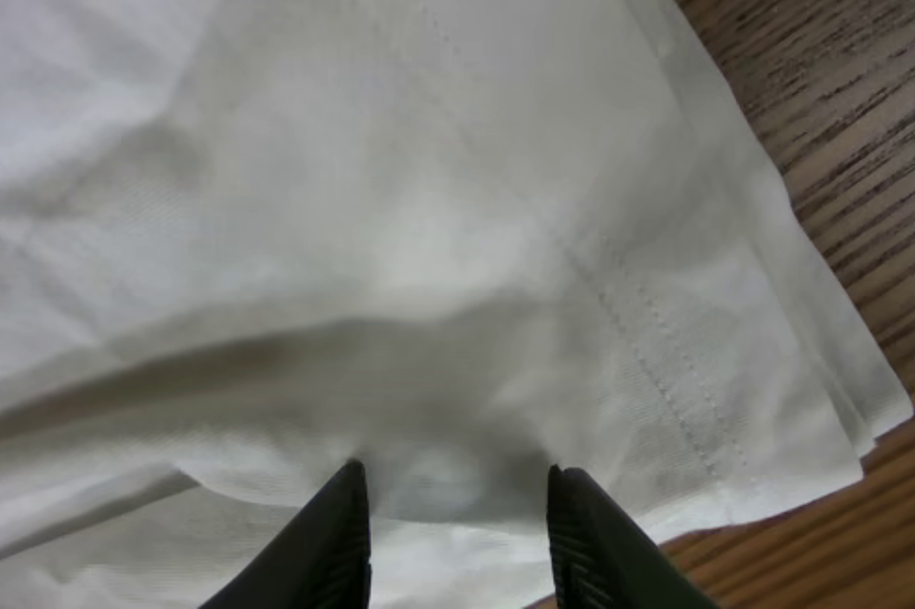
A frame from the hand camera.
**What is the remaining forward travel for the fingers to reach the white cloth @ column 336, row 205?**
Approx. 2.4 centimeters.

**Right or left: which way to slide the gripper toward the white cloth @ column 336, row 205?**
Left!

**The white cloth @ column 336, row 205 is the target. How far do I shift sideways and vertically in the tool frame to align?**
2.3 centimeters to the left; 3.9 centimeters up.

